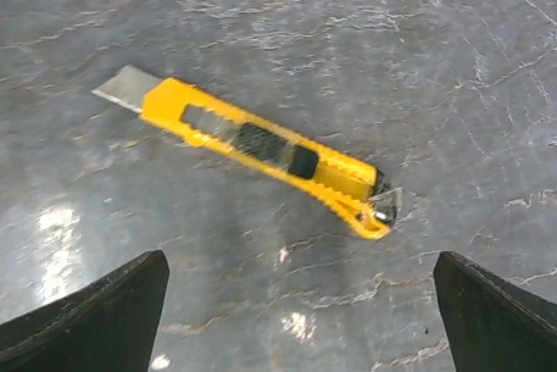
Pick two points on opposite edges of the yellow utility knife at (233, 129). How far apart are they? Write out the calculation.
Real span ≈ 14.6 cm
Opposite edges: (121, 69), (396, 216)
Span in pixels = √((396 − 121)² + (216 − 69)²) = 312 px
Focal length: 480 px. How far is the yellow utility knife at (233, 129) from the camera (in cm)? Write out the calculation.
Depth = focal length × real span / span in pixels = 480 × 14.6 / 312 = 22.5 cm
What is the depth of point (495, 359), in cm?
10.4
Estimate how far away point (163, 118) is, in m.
0.213
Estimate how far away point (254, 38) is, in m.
0.229
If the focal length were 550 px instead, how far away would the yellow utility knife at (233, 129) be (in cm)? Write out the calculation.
Depth = focal length × real span / span in pixels = 550 × 14.6 / 312 = 25.7 cm
